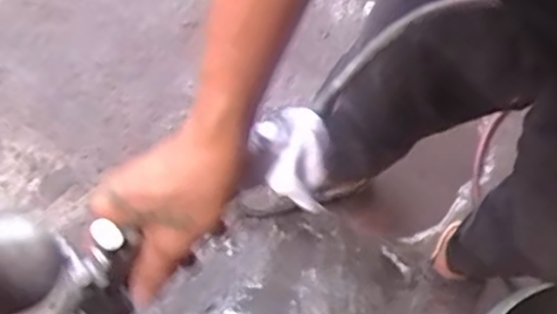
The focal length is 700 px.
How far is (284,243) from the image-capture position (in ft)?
4.314

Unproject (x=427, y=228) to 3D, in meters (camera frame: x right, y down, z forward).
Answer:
(0.286, 0.136, 1.305)

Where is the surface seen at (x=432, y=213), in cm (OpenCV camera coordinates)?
(29.7, 10.8, 131.2)

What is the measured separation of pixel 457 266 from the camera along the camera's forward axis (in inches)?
46.26

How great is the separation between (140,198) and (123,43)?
103.5 cm

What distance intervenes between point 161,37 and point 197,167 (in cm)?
103.3

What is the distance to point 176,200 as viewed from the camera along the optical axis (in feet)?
1.445

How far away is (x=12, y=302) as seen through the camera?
19.06 inches

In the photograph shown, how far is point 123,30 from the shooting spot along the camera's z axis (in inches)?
56.73

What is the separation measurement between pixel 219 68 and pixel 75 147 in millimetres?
982

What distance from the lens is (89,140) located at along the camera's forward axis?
1.346 meters

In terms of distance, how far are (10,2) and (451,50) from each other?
109.9 centimetres

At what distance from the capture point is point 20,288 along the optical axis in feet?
1.590

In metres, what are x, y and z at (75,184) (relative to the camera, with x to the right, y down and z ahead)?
(-0.375, 0.053, 1.338)

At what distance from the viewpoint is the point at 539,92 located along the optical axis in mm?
630

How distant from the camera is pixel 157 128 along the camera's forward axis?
1365 millimetres
